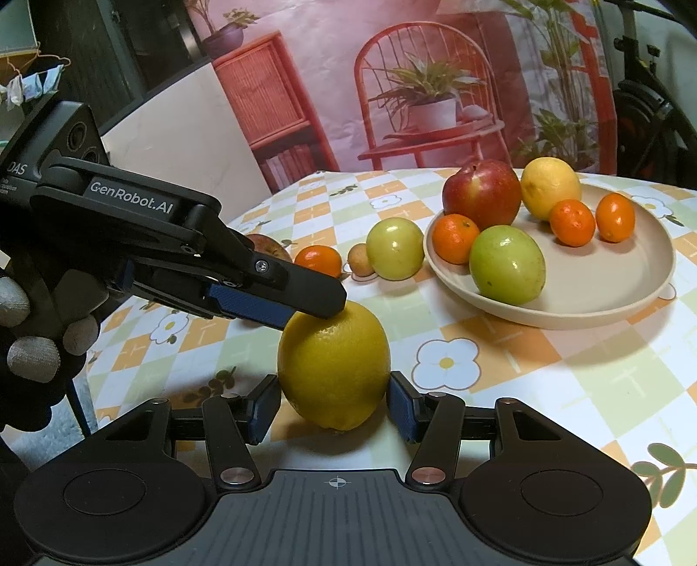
Measured from the camera, the printed backdrop located at <436, 87> is 71.4 centimeters away.
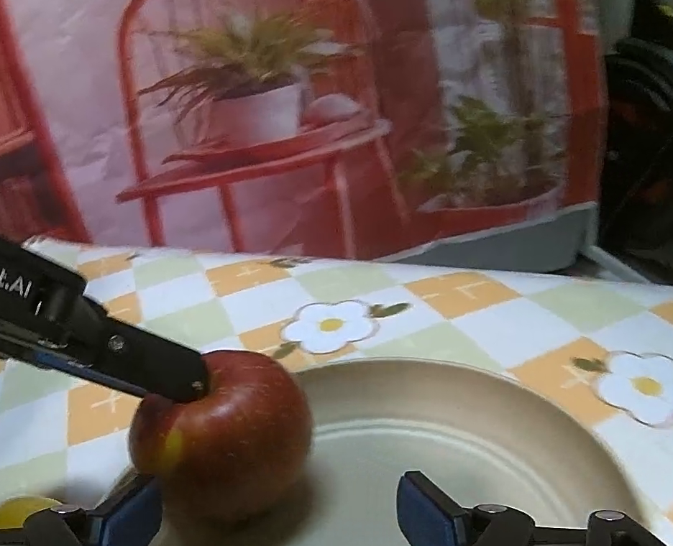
Measured from the camera, the red apple located at <233, 437> is 15.9 centimeters away.
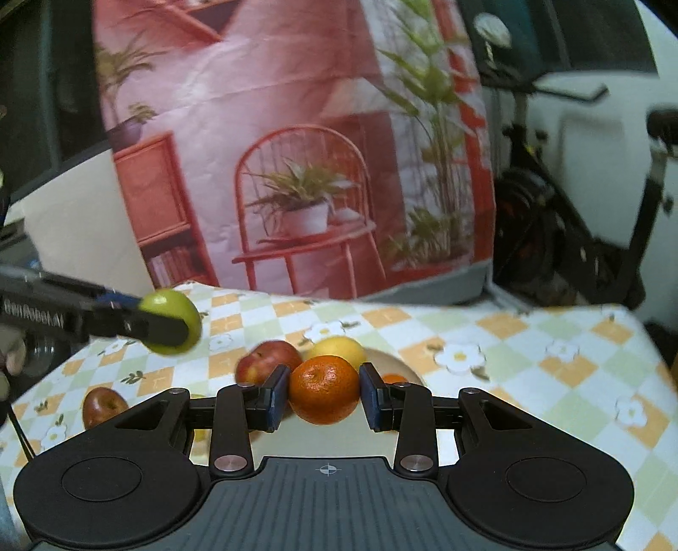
Measured from the camera, the spot at pixel <289, 207> is 90.3 centimeters away.
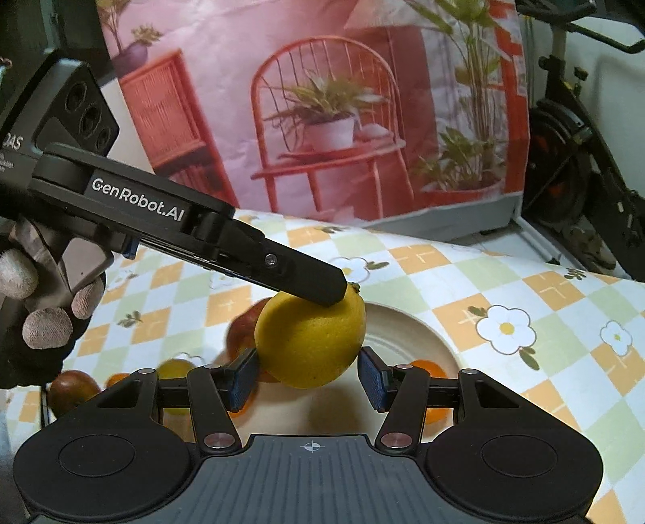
Measured from the camera, the checked flower tablecloth located at <524, 290> is 23.7 centimeters away.
